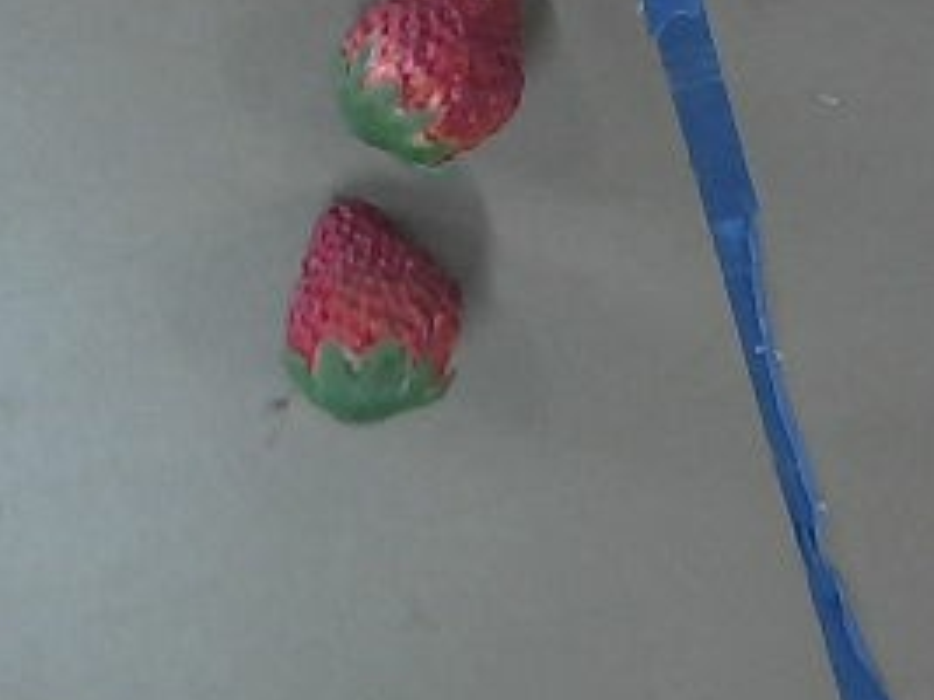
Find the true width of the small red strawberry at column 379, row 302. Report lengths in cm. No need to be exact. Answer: 3 cm
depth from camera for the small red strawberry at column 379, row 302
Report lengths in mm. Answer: 280 mm
